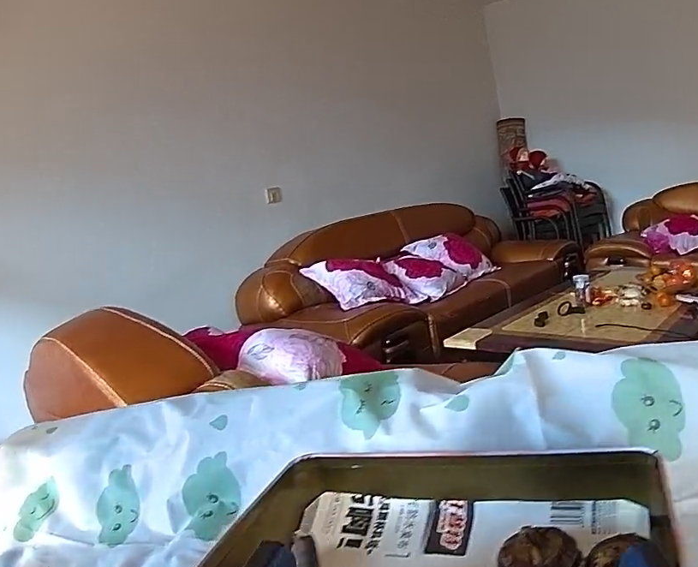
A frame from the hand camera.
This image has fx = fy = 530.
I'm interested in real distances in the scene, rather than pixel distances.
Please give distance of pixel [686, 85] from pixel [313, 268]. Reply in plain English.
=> Going straight from pixel [686, 85] to pixel [313, 268] covers 127.8 in.
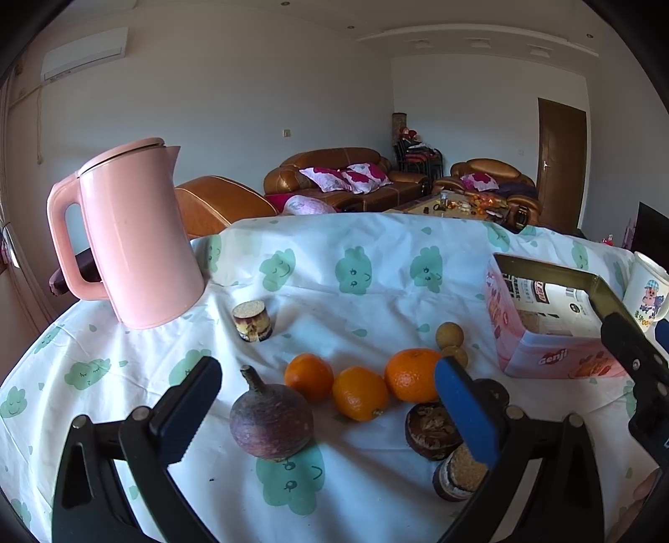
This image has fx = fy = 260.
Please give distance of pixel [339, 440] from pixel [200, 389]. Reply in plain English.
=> Going straight from pixel [339, 440] to pixel [200, 389] covers 4.1 in.
